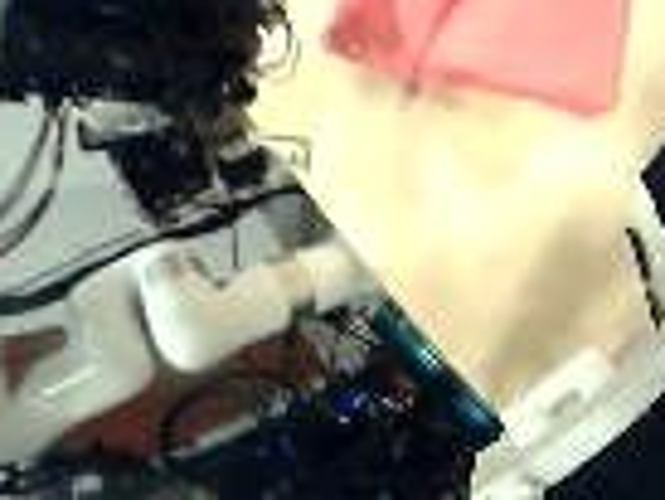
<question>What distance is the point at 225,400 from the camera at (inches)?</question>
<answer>about 70.6 in</answer>
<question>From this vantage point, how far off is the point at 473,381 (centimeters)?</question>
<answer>about 42.3 cm</answer>
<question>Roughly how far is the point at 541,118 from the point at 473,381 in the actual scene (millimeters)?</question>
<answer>about 309 mm</answer>
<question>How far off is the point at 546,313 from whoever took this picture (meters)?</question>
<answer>about 0.325 m</answer>
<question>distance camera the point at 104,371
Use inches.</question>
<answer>about 14.7 in</answer>
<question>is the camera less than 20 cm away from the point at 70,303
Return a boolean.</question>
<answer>false</answer>
